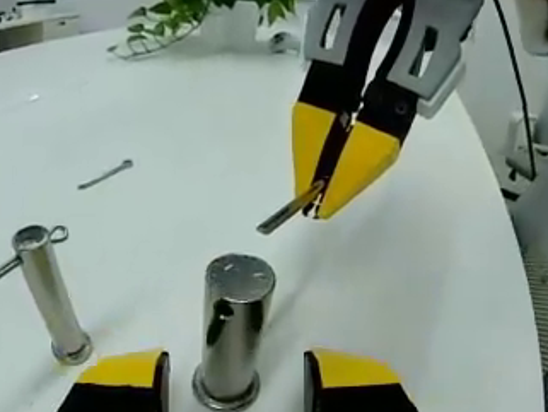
Q: Please report the distance between the lens and the upright metal pin at x=234, y=330. (in centimetres)
A: 9.6 cm
Q: From this photo, how wide is the upright metal pin at x=234, y=330 (centimetres)?
A: 1.6 cm
